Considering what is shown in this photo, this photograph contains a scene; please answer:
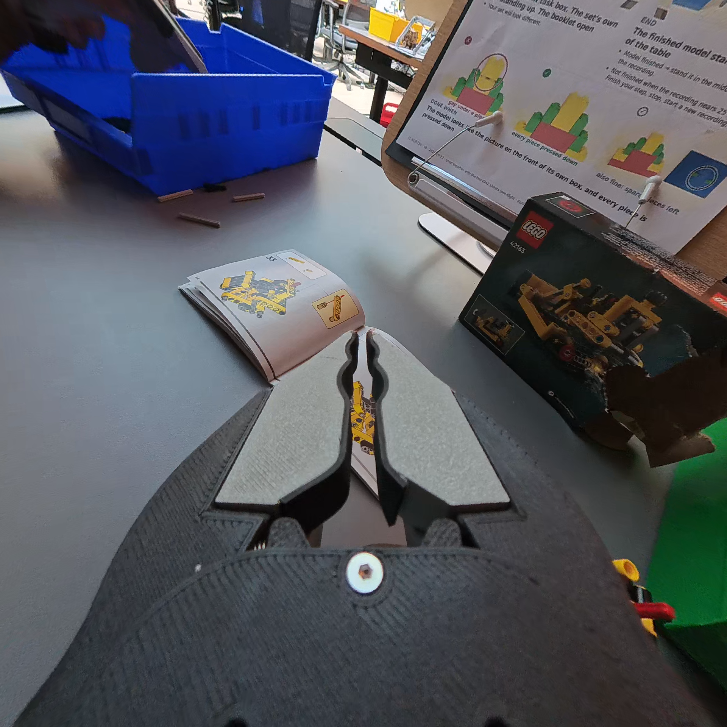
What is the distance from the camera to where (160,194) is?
32.1 cm

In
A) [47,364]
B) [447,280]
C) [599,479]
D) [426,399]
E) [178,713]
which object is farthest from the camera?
[447,280]

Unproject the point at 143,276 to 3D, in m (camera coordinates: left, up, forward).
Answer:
(0.180, 0.071, 0.250)

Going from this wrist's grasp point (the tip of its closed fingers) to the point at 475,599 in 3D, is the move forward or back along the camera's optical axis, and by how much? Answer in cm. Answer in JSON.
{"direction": "back", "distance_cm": 10.6}

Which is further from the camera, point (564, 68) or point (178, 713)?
point (564, 68)

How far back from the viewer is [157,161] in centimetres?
29.6

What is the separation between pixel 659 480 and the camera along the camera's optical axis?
241 mm

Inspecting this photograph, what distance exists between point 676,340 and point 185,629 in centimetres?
25.4

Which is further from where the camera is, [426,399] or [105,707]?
[426,399]

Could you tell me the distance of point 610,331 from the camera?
207mm

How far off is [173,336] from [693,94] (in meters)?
0.428

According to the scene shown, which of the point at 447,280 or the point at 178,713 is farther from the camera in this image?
the point at 447,280

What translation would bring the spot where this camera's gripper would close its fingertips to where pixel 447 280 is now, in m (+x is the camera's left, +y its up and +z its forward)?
(-0.097, 0.082, 0.200)

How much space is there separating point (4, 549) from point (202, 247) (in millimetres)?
247

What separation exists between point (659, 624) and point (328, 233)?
40.9cm

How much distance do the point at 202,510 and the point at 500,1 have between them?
45.3 cm

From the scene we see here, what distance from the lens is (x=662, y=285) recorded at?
177 mm

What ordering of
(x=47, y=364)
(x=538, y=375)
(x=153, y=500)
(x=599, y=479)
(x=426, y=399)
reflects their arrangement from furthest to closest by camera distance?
(x=538, y=375) > (x=599, y=479) > (x=47, y=364) > (x=426, y=399) > (x=153, y=500)

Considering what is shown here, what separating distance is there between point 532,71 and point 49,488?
18.32 inches

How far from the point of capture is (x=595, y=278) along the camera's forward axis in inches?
7.98

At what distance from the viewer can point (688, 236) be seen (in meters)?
0.240

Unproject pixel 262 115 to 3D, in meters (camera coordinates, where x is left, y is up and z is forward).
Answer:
(0.118, 0.289, 0.355)

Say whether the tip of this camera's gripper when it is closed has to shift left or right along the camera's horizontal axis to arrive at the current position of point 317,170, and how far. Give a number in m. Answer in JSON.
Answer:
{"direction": "left", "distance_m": 0.069}

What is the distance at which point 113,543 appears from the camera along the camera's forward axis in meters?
0.143

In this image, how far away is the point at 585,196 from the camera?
0.269 meters

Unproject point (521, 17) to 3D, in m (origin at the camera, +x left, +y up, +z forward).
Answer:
(-0.143, 0.312, 0.275)

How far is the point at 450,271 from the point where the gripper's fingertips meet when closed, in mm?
256
